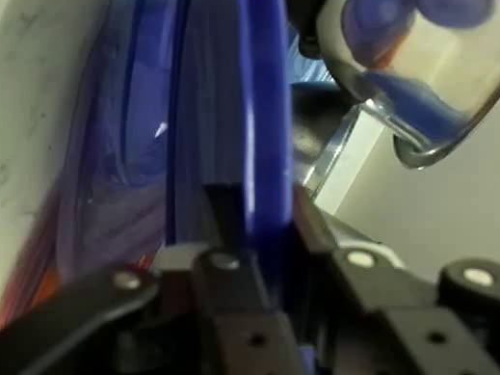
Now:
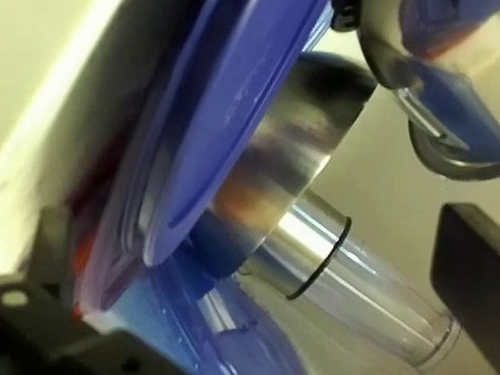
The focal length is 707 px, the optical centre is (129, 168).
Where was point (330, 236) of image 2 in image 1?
hidden
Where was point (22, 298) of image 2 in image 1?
on the gripper
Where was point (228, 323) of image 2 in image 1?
hidden
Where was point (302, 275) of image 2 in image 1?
hidden
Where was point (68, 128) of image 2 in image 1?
[12, 120]
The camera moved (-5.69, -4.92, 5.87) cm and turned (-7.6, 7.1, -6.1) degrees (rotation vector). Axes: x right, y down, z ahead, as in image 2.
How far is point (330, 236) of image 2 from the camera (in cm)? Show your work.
Same point in image 1: hidden, so can't triangulate
Estimated depth ≈ 67.2 cm
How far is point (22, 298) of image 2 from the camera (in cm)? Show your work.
Same point in image 1: it moves with the camera, so can't triangulate
Estimated depth ≈ 11.8 cm
